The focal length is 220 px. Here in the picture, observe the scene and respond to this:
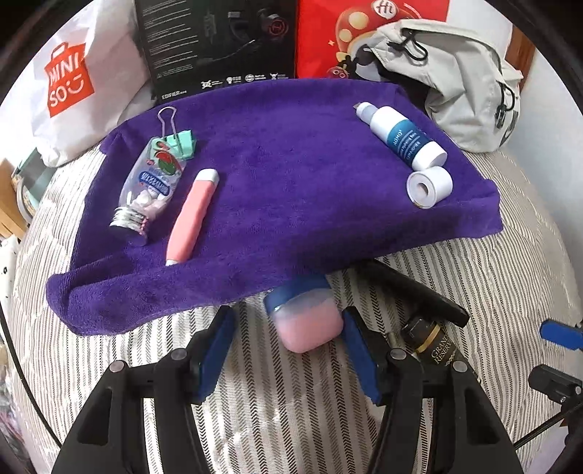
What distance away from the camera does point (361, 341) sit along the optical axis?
8.8 centimetres

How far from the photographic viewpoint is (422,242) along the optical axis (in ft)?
0.456

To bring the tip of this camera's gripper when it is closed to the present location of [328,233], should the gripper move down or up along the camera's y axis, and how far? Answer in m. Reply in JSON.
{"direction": "up", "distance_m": 0.044}

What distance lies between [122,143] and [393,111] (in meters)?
0.274

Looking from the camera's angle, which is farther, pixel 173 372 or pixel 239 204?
pixel 239 204

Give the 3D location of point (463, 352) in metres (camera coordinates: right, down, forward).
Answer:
(0.121, 0.069, 0.108)

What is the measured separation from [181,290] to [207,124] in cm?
18.7

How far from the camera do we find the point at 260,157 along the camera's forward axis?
0.577 ft

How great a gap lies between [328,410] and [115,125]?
39.7 centimetres

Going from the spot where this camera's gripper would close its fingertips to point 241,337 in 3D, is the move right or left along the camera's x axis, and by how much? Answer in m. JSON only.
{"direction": "left", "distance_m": 0.026}

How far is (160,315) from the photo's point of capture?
0.119 m

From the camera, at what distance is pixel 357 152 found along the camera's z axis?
0.183 meters

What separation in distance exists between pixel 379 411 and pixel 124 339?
166mm

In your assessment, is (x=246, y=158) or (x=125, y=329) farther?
(x=246, y=158)

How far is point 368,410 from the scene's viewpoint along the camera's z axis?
9.7 centimetres

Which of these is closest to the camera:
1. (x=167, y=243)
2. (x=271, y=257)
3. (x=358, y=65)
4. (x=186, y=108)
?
(x=271, y=257)

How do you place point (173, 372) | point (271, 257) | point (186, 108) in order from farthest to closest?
point (186, 108) > point (271, 257) > point (173, 372)

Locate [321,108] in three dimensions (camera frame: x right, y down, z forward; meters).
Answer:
(0.039, -0.166, 0.217)

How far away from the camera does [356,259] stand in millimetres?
124

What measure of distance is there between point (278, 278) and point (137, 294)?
0.076 m

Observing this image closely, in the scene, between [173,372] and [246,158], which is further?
[246,158]

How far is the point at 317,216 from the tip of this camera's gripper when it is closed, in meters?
0.066

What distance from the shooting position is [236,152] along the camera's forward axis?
180 mm

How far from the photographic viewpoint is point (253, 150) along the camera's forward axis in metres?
0.180

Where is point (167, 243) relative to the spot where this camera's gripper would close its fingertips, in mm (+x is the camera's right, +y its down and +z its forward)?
(-84, -41, 10)

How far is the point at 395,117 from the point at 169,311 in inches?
9.46

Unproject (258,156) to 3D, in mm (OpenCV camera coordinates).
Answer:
(-25, -82, 177)
